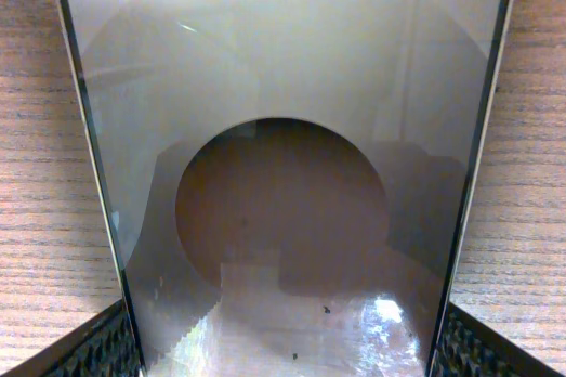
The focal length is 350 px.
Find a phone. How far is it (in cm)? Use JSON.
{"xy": [286, 114], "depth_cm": 7.2}
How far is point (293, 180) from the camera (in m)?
0.077
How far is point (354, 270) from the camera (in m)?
0.084
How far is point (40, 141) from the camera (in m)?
0.080
